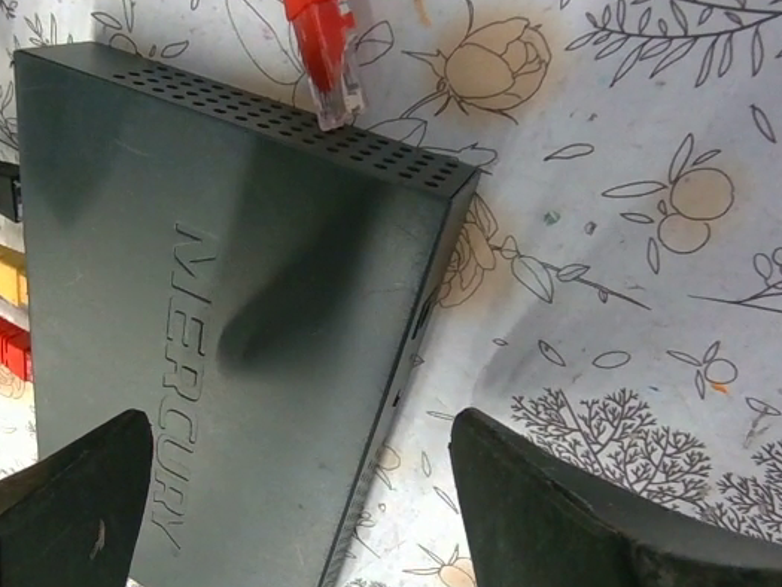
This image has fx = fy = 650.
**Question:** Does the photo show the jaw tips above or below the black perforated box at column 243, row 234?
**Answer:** Below.

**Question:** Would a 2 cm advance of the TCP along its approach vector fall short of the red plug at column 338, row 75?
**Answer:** Yes.

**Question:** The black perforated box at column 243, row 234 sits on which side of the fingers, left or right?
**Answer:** left

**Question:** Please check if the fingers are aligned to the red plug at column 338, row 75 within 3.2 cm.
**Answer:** No.

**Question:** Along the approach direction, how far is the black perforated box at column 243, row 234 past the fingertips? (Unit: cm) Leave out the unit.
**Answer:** 2.1

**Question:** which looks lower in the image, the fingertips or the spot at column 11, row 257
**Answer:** The fingertips.

